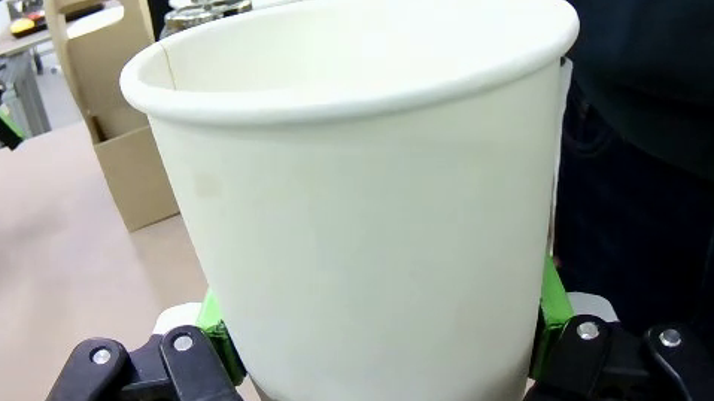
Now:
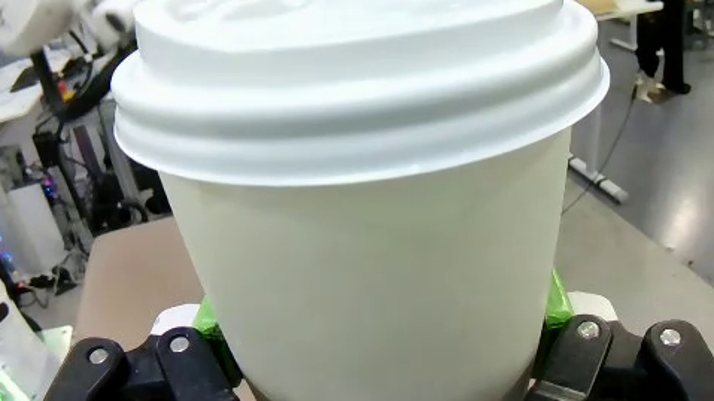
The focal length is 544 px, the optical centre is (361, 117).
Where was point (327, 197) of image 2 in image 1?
moved
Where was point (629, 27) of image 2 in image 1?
hidden
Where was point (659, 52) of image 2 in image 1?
hidden
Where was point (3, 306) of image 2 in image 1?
out of view
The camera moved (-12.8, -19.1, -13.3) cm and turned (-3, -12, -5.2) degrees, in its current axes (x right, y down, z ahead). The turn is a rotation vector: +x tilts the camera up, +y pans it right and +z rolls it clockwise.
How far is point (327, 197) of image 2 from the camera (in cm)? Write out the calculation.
In image 1: it moved, so can't triangulate
Depth by eye ≈ 7.0 cm
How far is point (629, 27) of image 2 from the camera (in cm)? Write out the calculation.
In image 1: hidden, so can't triangulate
Depth by eye ≈ 401.7 cm
